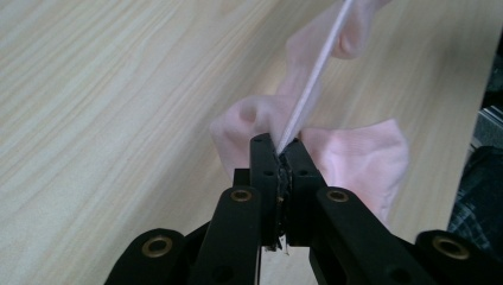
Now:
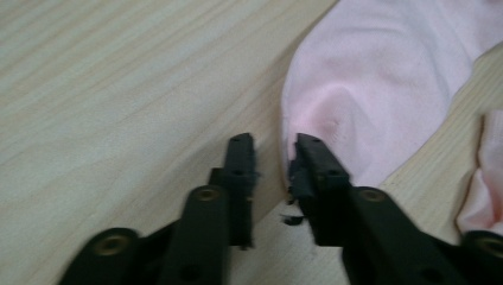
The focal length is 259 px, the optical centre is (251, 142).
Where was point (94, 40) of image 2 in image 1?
out of view
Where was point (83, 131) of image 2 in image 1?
out of view
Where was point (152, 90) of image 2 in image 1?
[38, 182]
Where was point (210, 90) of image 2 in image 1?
[87, 169]
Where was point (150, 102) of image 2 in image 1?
[37, 191]
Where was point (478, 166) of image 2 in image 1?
hidden
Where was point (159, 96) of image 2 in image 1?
[45, 185]
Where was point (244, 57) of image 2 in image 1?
[111, 137]
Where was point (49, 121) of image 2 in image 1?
out of view
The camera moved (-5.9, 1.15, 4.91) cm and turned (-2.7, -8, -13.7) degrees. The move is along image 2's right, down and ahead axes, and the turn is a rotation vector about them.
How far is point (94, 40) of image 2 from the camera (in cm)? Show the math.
Same point in image 1: out of view, so can't triangulate
Depth by eye ≈ 11.8 cm
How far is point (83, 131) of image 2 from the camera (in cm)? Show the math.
Same point in image 1: out of view, so can't triangulate
Depth by eye ≈ 10.9 cm
